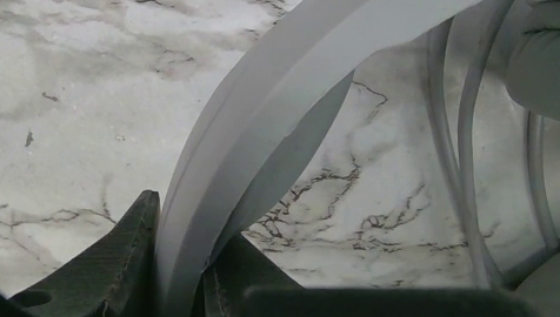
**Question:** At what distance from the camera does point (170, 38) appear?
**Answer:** ~16.5 centimeters

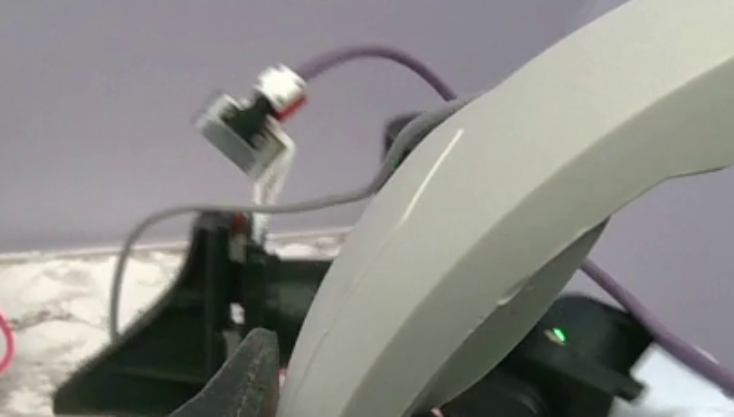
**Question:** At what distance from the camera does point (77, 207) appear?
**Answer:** ~76.7 centimeters

